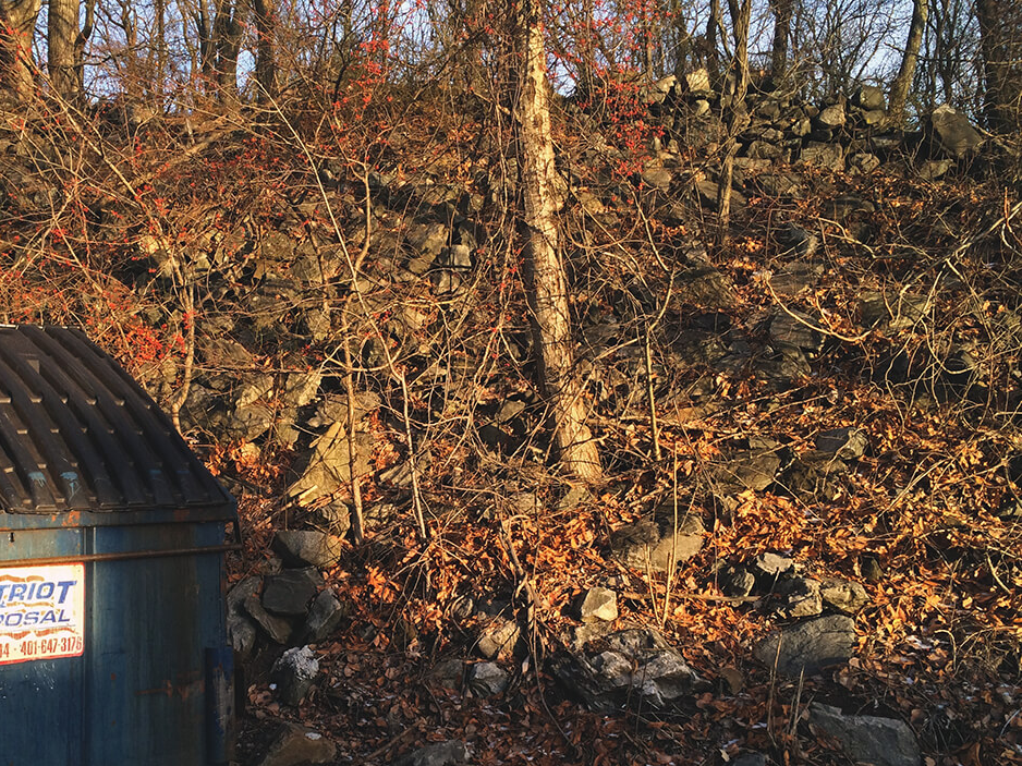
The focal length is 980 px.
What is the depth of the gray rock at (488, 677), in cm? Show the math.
Opposite edges: (468, 679), (508, 679)
True size ≈ 28.7 cm
Size in pixels = 508 − 468 = 40 px
Distance = focal length × true size ÷ size in pixels = 980 × 28.7 ÷ 40 = 703.1 cm
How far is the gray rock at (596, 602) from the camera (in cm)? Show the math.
Opposite edges: (579, 607), (617, 607)
True size ≈ 28.1 cm
Size in pixels = 617 − 579 = 38 px
Distance = focal length × true size ÷ size in pixels = 980 × 28.1 ÷ 38 = 724.7 cm
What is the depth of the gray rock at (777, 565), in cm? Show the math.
Opposite edges: (755, 559), (793, 567)
True size ≈ 30.6 cm
Size in pixels = √((793 − 755)² + (567 − 559)²) = 39 px
Distance = focal length × true size ÷ size in pixels = 980 × 30.6 ÷ 39 = 768.9 cm
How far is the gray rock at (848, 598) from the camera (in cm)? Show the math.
Opposite edges: (820, 587), (870, 598)
True size ≈ 37.9 cm
Size in pixels = √((870 − 820)² + (598 − 587)²) = 51 px
Distance = focal length × true size ÷ size in pixels = 980 × 37.9 ÷ 51 = 728.3 cm
